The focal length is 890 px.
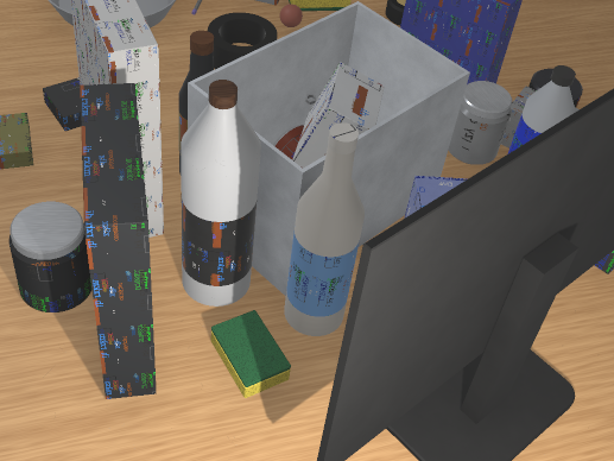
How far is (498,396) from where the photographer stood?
3.325 feet

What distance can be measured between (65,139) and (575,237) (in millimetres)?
747

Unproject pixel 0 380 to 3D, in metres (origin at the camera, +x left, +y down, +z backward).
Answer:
(0.350, 0.172, -1.015)

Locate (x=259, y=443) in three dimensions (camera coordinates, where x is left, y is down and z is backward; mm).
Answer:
(53, 238, -993)

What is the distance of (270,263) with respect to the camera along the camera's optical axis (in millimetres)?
1127

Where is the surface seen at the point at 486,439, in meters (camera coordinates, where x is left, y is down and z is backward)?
(-0.205, 0.238, -1.014)

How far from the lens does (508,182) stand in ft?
2.280

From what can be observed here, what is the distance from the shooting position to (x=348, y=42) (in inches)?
49.50

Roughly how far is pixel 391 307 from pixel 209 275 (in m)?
0.427

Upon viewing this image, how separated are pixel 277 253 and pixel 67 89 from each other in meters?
0.463

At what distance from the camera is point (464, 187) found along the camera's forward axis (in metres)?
0.648

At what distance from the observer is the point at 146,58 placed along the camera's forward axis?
973 millimetres

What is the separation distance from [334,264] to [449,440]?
0.239 meters

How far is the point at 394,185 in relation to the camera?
3.856 feet

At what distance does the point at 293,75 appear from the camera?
1208 mm

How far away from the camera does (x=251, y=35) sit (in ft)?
4.874
